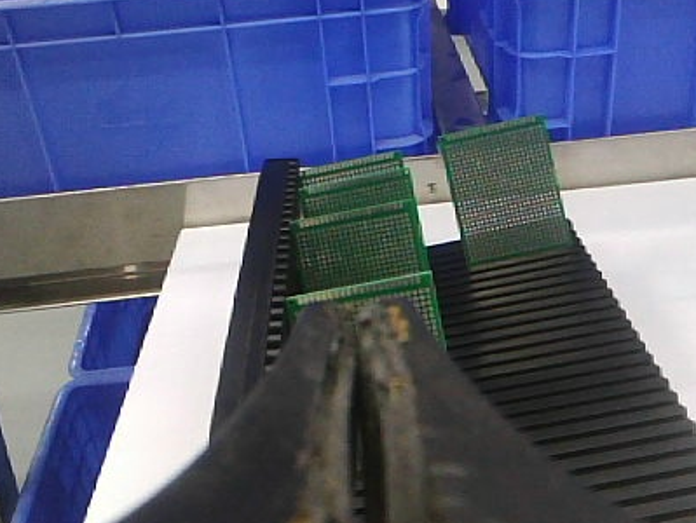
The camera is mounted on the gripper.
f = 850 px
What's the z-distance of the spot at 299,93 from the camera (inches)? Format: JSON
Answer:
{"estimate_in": 23.1}
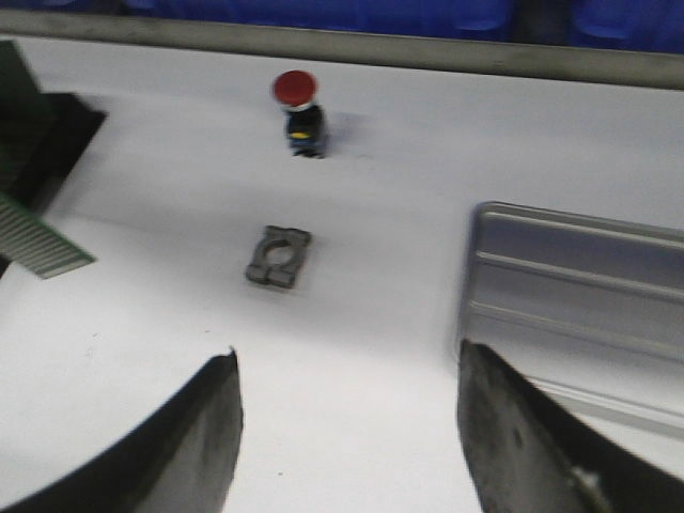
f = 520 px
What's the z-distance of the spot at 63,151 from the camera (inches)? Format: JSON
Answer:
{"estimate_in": 20.4}
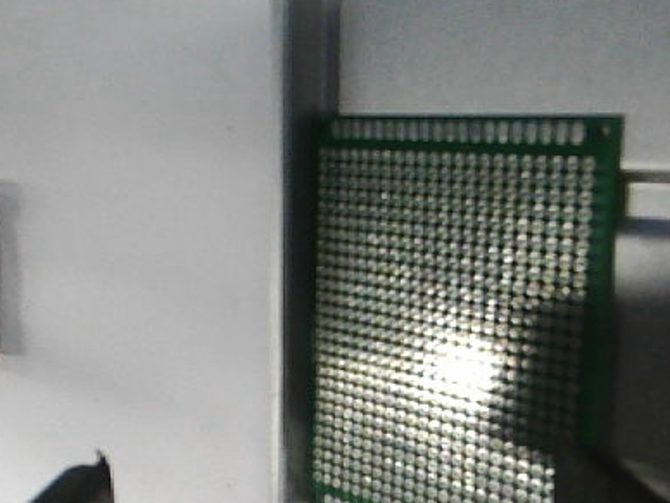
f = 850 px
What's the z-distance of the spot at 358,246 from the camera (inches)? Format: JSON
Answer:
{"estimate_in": 6.4}
